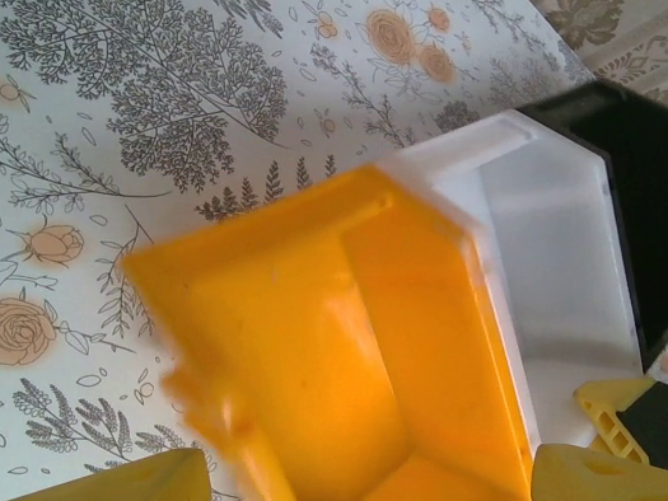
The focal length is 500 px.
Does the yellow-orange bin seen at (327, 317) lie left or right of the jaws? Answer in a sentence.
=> Horizontally, the yellow-orange bin seen at (327, 317) is offset from the gripper to the left.
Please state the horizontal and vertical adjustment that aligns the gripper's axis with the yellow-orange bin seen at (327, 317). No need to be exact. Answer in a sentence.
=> To center the yellow-orange bin seen at (327, 317) on the tool axis, the gripper moves 1 in left and 2 in down.
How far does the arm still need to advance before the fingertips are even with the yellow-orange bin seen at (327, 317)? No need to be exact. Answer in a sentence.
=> In the gripper's forward direction, the gap from the tips to the yellow-orange bin seen at (327, 317) measures 6 in.
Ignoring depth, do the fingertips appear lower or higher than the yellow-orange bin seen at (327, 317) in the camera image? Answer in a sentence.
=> The fingertips are lower in the camera image.
